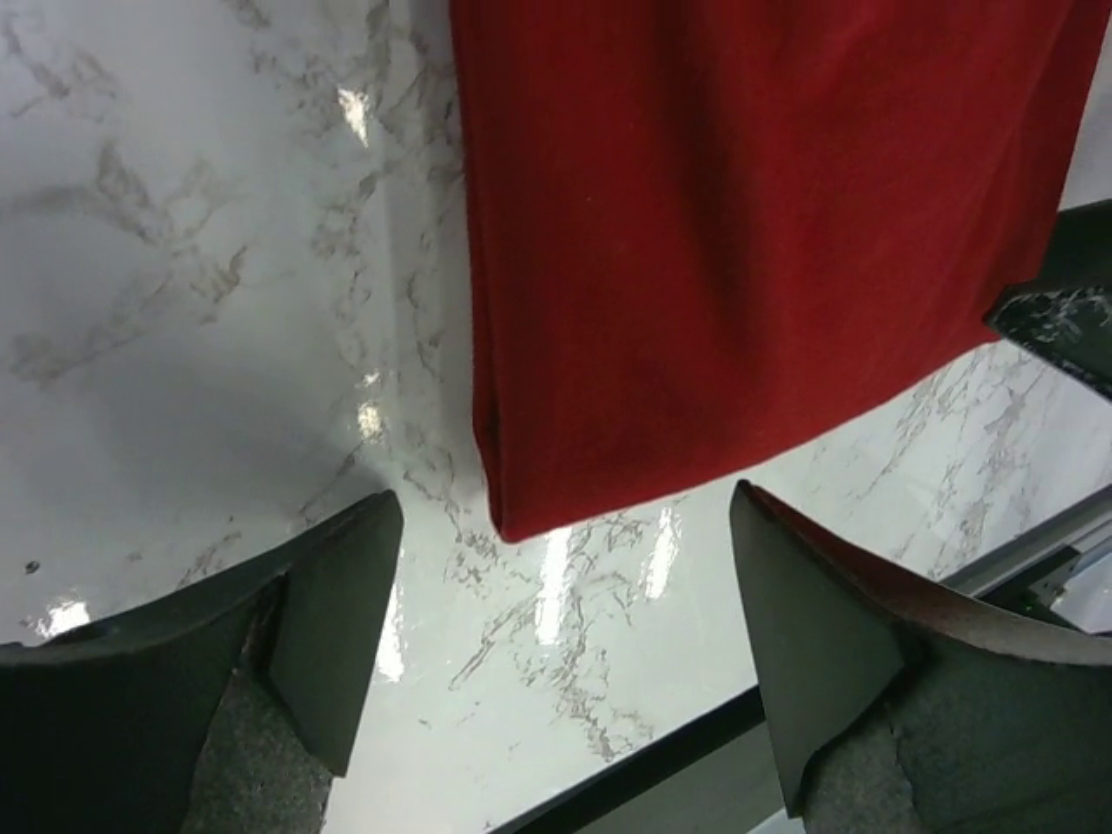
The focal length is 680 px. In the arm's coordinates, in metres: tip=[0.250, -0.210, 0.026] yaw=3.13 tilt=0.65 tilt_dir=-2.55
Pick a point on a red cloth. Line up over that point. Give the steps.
Red cloth: pixel (751, 212)
Going straight down, the gripper lands at: (558, 504)
Gap right in the image ≈ 0.035 m
Gap up in the image ≈ 0.060 m
Image right, in the arm's axes = (cos(yaw), sin(yaw)) = (cos(3.13), sin(3.13)) = (-1.000, 0.012)
Image up, in the arm's axes = (-sin(yaw), cos(yaw)) = (-0.012, -1.000)
Move = gap right × image right + gap up × image up = 0.035 × (-1.000, 0.012) + 0.060 × (-0.012, -1.000) = (-0.036, -0.060) m
New position = tip + move = (0.250, -0.210) + (-0.036, -0.060) = (0.214, -0.270) m
Distance to move = √((-0.036)² + (-0.060)²) = 0.070 m
Lined up before moving (within 0.02 m)? 0.070 ≥ 0.02, so no
